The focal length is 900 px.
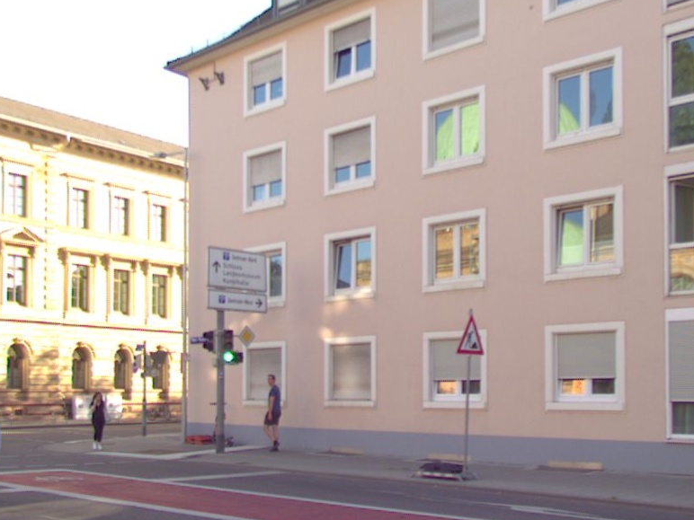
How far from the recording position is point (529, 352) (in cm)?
1889

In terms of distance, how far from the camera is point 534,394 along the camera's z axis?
18660mm

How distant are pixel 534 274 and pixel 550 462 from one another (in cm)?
382

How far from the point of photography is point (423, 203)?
835 inches

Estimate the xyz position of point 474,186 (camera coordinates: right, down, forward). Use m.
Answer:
(2.84, -1.55, 20.28)

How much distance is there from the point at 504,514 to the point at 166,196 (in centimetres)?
5080

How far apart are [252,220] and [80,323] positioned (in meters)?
31.3

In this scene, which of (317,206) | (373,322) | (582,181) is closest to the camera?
(582,181)

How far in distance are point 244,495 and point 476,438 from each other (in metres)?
7.78

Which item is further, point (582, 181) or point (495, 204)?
point (495, 204)

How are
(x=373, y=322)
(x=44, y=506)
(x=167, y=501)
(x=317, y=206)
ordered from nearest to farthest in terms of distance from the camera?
(x=44, y=506) → (x=167, y=501) → (x=373, y=322) → (x=317, y=206)

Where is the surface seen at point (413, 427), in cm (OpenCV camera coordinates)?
(158, 381, 2071)

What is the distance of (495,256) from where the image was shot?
64.6 feet

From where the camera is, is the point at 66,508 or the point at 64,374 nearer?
the point at 66,508

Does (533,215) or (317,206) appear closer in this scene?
(533,215)

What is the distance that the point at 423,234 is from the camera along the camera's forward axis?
21.1m

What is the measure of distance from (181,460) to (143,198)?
39759 mm

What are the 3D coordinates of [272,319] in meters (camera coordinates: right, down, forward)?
(-2.01, 1.58, 24.35)

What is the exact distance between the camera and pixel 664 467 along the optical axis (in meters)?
16.6

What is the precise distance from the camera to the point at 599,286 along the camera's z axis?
18.0m

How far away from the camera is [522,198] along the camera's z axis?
63.7 feet

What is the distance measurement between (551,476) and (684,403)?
298 cm

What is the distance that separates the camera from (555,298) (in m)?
18.6
